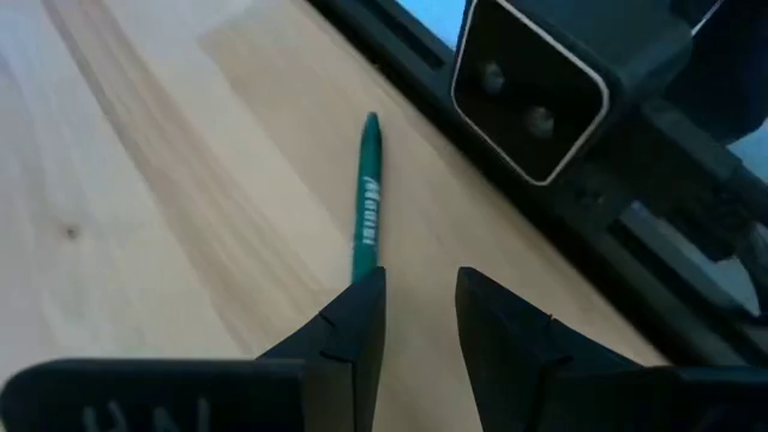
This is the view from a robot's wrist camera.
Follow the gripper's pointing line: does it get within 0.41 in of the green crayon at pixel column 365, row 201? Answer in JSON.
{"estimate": false}
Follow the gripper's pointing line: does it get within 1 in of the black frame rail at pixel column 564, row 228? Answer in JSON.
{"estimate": false}
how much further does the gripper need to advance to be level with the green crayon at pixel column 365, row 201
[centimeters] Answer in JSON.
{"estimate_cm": 2.7}
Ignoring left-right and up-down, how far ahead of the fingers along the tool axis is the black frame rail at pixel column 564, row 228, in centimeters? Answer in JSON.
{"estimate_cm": 1.6}
